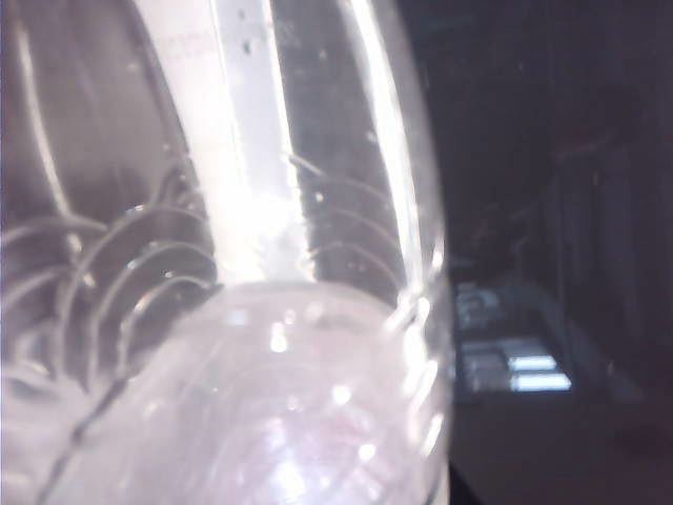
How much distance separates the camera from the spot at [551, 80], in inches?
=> roughly 17.6 inches
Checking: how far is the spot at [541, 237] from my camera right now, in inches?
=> roughly 18.0 inches
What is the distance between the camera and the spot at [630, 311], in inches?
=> roughly 17.7 inches
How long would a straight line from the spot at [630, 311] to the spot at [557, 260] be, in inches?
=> roughly 3.2 inches
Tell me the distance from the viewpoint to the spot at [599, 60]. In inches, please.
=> roughly 17.2 inches
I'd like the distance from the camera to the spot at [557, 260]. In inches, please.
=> roughly 18.0 inches
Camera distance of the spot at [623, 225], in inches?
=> roughly 17.5 inches
